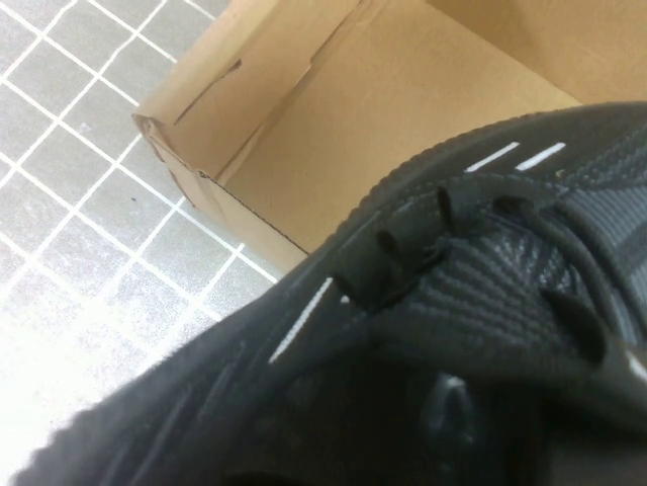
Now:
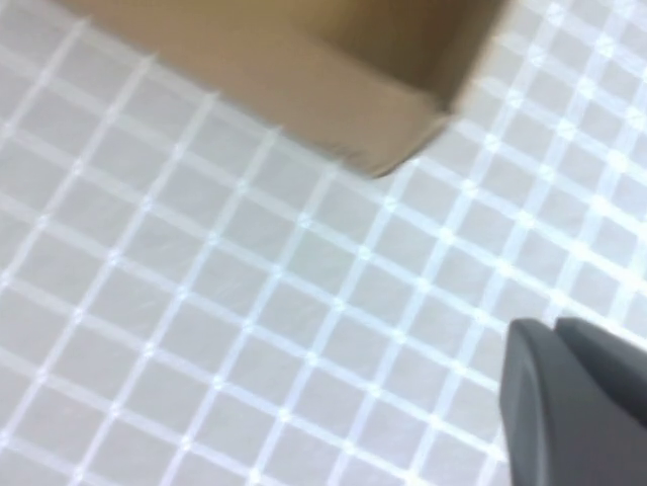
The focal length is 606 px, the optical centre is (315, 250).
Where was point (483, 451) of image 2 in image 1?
out of view
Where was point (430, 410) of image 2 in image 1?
out of view
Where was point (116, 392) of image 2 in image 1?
out of view
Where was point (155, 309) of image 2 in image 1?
out of view
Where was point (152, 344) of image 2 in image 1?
out of view
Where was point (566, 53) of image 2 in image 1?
out of view
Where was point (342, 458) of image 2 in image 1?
out of view
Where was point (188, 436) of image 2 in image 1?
out of view
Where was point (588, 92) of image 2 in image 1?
out of view
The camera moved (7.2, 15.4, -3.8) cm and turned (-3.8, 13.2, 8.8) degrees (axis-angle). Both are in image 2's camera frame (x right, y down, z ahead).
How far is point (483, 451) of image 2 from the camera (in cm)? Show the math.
In image 1: out of view, so can't triangulate
Estimated depth ≈ 41.7 cm
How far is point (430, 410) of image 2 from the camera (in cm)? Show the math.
In image 1: out of view, so can't triangulate
Estimated depth ≈ 41.3 cm
